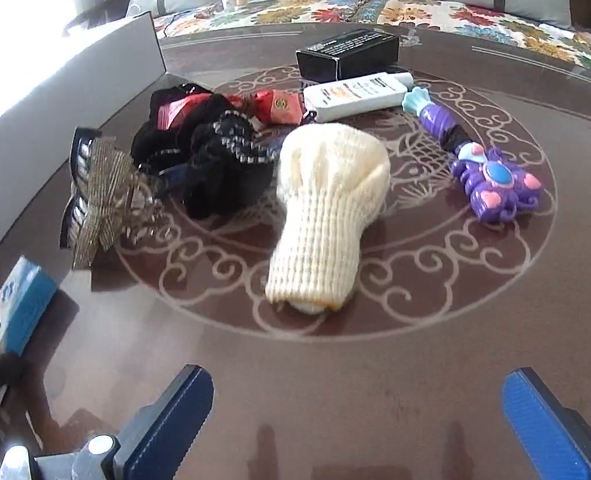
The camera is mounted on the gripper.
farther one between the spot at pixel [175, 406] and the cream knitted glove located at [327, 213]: The cream knitted glove located at [327, 213].
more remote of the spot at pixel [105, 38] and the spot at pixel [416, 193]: The spot at pixel [105, 38].
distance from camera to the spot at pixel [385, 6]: 81.8 cm.
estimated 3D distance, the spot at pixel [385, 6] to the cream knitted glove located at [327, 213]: 94.8 cm.
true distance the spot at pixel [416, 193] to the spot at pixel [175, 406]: 18.5 cm.
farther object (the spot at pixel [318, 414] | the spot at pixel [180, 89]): The spot at pixel [180, 89].
